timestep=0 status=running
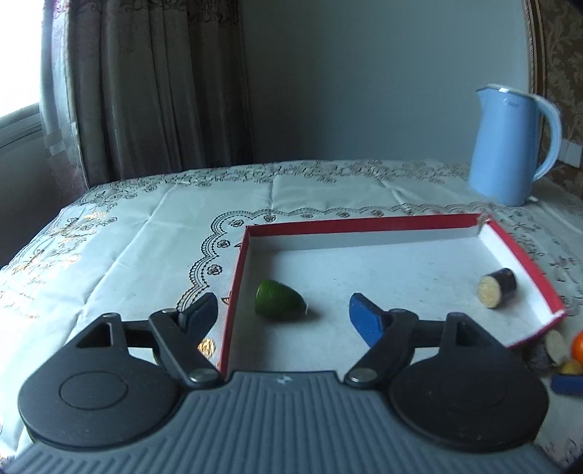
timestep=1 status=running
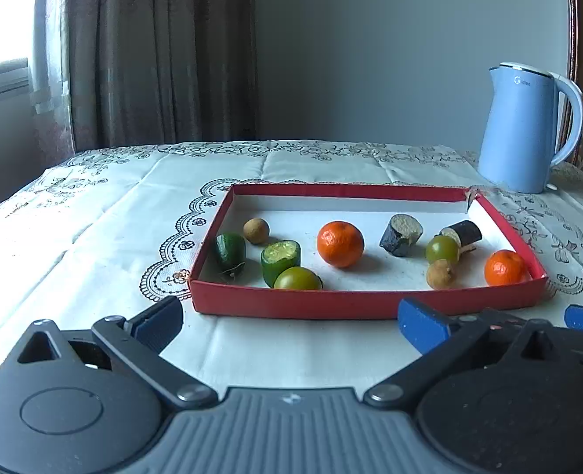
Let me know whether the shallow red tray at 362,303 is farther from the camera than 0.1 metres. Yes
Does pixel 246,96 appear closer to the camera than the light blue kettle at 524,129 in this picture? No
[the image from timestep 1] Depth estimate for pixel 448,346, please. About 0.078 metres
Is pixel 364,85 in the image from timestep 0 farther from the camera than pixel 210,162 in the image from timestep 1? Yes
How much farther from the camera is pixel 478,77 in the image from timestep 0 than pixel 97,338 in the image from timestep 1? 0.667 metres
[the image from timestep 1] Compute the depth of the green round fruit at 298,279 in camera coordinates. About 0.243 metres
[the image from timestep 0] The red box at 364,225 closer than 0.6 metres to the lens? Yes
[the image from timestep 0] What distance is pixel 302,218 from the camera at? About 0.386 metres
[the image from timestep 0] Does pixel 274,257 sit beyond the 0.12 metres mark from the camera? Yes
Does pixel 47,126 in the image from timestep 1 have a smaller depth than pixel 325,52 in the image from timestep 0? Yes
